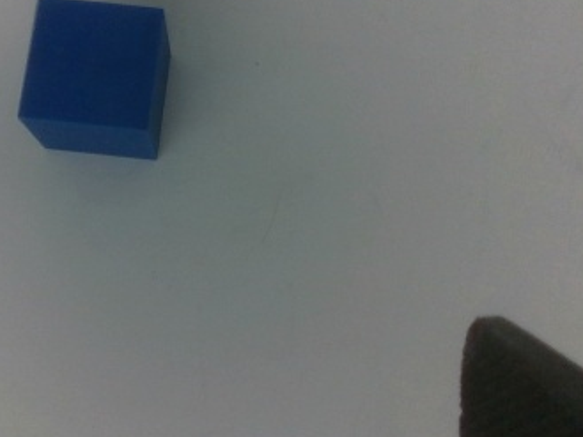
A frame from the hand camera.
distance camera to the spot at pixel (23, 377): 32.0 cm
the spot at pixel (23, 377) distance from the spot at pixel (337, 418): 12.7 cm
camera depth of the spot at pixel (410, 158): 34.8 cm
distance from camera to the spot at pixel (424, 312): 33.8 cm
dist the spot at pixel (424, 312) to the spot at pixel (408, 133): 7.5 cm
